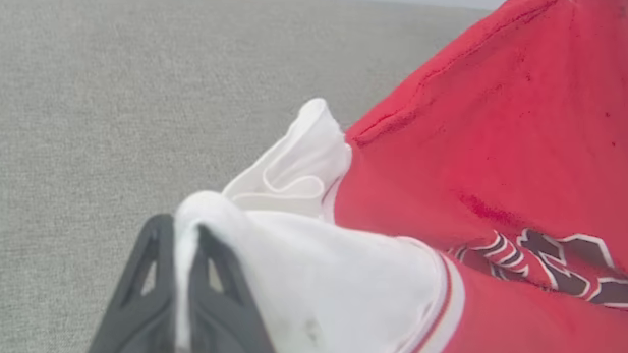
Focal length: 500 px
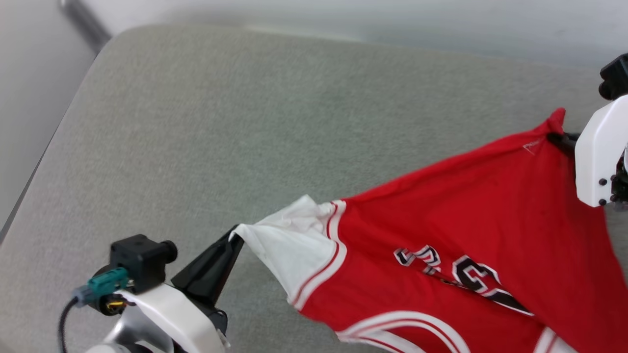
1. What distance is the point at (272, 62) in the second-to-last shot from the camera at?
Looks like 15.8 inches.
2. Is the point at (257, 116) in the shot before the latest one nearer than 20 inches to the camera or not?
Yes.
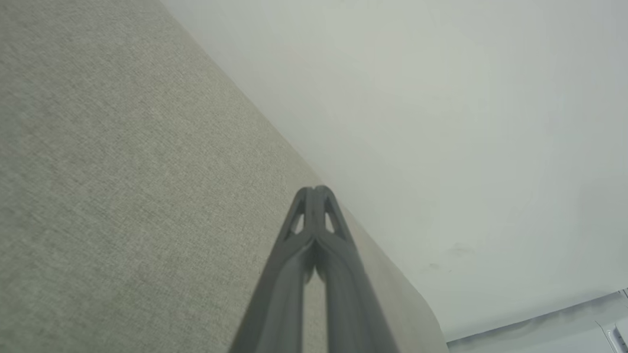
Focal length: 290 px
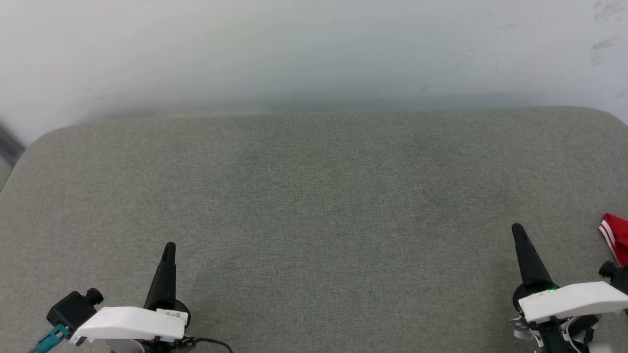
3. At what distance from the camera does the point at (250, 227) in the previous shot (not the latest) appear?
Somewhere near 10.3 inches.
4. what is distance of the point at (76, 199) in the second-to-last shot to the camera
It's roughly 6.4 inches from the lens.
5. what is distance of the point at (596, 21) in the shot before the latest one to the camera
Around 19.1 inches.
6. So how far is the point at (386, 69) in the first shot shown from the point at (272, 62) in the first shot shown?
That's roughly 4.0 inches.
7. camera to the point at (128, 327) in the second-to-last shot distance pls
About 6.1 inches.
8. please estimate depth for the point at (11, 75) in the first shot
About 11.8 inches.
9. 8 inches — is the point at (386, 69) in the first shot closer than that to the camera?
No.
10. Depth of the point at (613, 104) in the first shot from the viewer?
The depth is 13.6 inches.
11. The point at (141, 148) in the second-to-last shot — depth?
Roughly 8.4 inches.
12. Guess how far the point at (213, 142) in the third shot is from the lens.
Approximately 11.1 inches.
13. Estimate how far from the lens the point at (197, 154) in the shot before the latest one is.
The point at (197, 154) in the shot before the latest one sits about 10.1 inches away.
